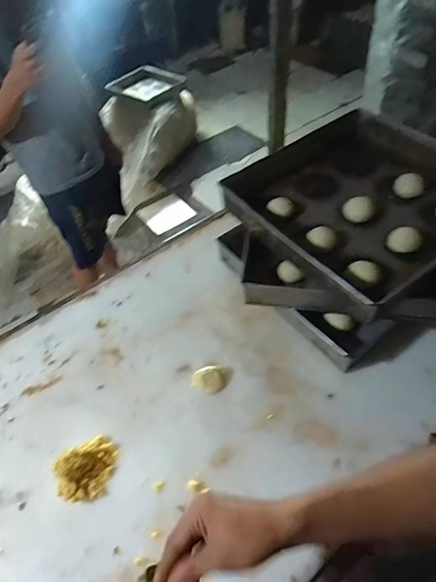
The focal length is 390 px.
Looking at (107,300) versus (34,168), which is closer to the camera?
(107,300)

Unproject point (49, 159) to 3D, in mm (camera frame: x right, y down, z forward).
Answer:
(-613, -478, 1426)

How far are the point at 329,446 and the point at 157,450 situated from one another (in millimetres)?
298

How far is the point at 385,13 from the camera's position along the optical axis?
2036mm

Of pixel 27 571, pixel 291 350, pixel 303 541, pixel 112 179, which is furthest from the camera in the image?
pixel 112 179

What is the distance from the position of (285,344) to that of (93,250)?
1103 millimetres

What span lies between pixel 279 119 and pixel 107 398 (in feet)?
6.92

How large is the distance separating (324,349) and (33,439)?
57.4 cm

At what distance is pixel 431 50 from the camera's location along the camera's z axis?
1879 millimetres

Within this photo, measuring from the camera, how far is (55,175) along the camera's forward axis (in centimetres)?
146.3

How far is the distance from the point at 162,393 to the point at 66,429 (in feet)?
0.62

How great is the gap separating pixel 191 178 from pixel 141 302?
1.89 m

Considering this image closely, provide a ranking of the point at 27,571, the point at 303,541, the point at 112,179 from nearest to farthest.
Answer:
the point at 303,541 < the point at 27,571 < the point at 112,179

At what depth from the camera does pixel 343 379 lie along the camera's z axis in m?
0.73

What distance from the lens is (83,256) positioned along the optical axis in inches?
65.13

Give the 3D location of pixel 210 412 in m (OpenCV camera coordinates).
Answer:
(-0.013, 0.223, 0.719)

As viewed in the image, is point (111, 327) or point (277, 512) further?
point (111, 327)

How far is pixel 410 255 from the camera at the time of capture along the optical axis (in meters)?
0.72

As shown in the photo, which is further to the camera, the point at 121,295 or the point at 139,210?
the point at 139,210

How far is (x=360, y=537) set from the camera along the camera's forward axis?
0.41m

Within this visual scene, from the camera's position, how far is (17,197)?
2.21 metres

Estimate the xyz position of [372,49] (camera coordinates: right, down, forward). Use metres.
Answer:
(0.929, -1.449, 2.349)

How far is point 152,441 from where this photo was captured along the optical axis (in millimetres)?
704
